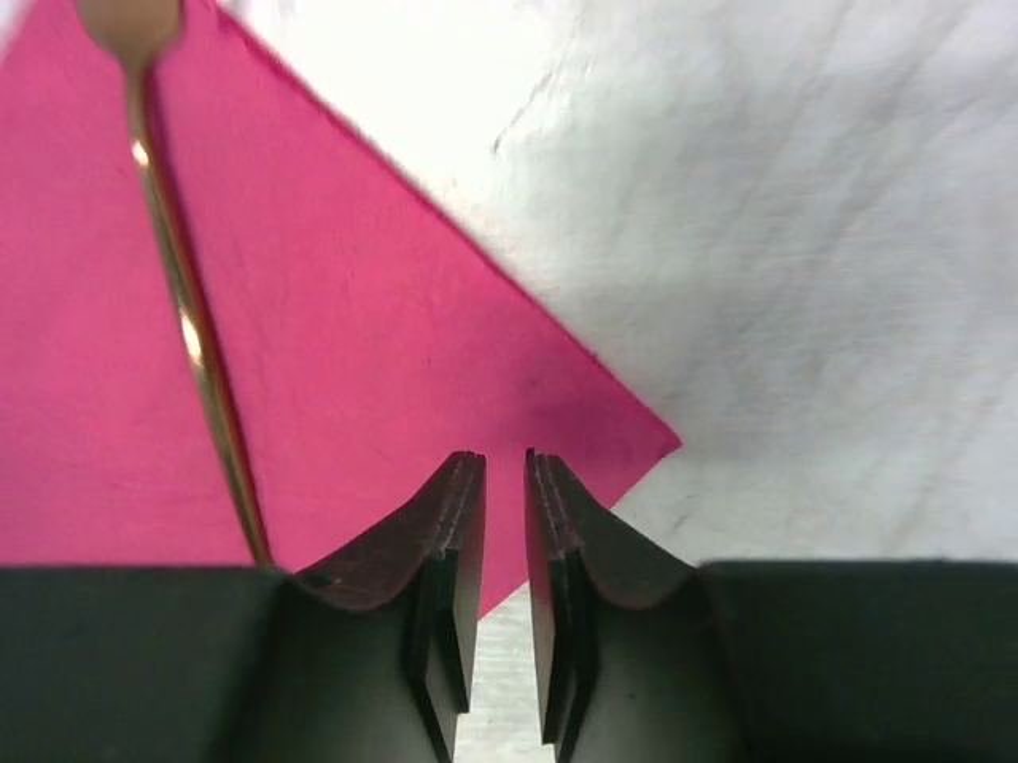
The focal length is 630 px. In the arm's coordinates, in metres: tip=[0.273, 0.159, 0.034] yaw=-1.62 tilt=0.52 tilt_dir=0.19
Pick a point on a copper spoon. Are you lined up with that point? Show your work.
Copper spoon: pixel (132, 30)
Where the gripper would land: (509, 407)
Gap right in the image: about -0.093 m
Gap up in the image: about 0.096 m
Image right, in the arm's axes = (cos(yaw), sin(yaw)) = (cos(-1.62), sin(-1.62)) = (-0.049, -0.999)
Image up, in the arm's axes = (-sin(yaw), cos(yaw)) = (0.999, -0.049)
Move = gap right * image right + gap up * image up = -0.093 * (-0.049, -0.999) + 0.096 * (0.999, -0.049) = (0.100, 0.088) m
New position = tip + move = (0.273, 0.159) + (0.100, 0.088) = (0.373, 0.247) m
Length of the move = sqrt(0.100^2 + 0.088^2) = 0.133 m
Lined up (within 0.02 m)? 0.133 >= 0.02, so no
